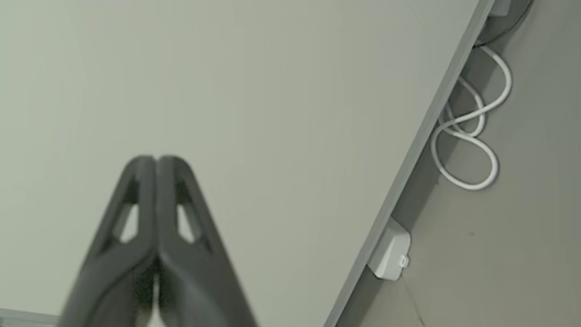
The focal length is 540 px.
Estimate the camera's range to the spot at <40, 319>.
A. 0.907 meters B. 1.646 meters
A
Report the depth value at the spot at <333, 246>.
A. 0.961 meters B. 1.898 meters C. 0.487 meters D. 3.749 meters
A
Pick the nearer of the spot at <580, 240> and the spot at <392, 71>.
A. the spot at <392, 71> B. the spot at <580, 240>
B
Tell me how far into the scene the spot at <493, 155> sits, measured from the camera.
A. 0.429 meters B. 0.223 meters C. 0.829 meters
C
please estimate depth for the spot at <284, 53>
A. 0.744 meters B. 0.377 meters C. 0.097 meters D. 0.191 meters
A
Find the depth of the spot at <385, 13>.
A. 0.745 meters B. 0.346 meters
A
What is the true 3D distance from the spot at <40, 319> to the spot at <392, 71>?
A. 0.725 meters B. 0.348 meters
A
